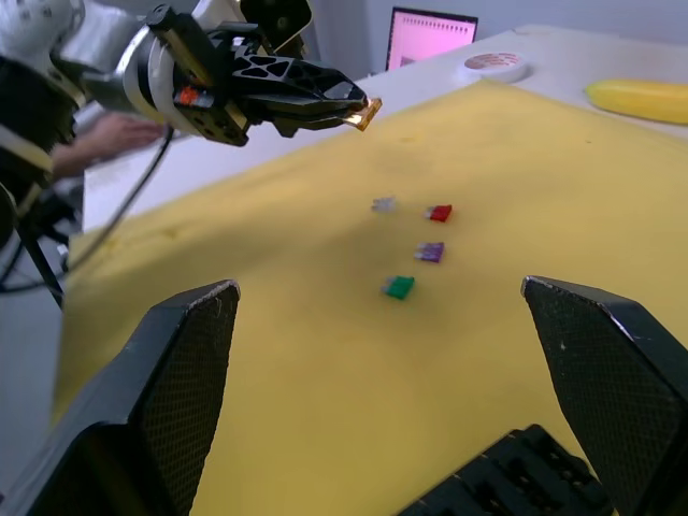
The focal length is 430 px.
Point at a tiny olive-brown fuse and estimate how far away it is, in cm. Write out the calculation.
Position in the image: (370, 109)
Edge pixels: (352, 126), (380, 99)
Span in the image = √((380 − 352)² + (126 − 99)²) = 39 px
Real span ≈ 2.0 cm
Distance from the camera = focal length × real span ÷ span in the image = 430 × 2.0 ÷ 39 = 22.1 cm
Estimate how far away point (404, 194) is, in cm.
37.1
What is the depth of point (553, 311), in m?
0.091
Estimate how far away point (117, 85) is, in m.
0.249
